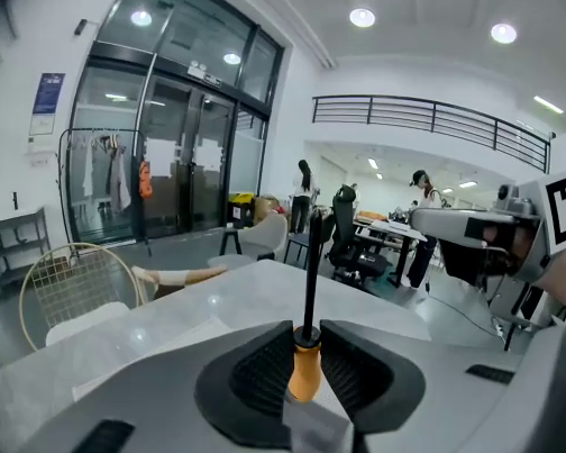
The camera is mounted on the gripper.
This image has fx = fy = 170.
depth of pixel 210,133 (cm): 270
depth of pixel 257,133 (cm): 358
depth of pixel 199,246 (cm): 246
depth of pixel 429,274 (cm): 229
